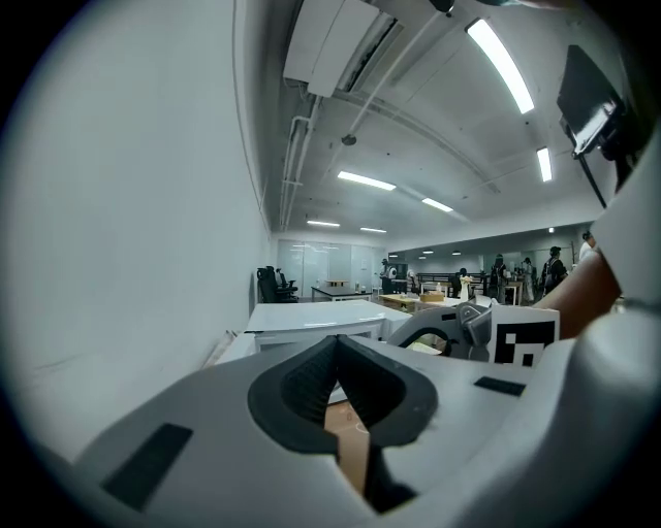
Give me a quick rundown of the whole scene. This is a fisheye view from a gripper in a white-walled room with pipes and other fittings on the ceiling. A white table sits just ahead, with black chairs and more tables further back. Several people or figures are visible in the distance on the right.
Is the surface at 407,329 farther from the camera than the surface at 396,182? no
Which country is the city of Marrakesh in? Morocco
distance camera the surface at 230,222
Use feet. 3.5 ft
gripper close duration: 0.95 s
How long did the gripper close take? The gripper close took 0.95 s.
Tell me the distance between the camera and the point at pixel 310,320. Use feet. 1.3 ft
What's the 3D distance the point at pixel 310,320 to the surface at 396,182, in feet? 14.6 ft
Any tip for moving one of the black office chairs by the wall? Push it slowly by the backrest
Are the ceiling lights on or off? The ceiling lights are on.
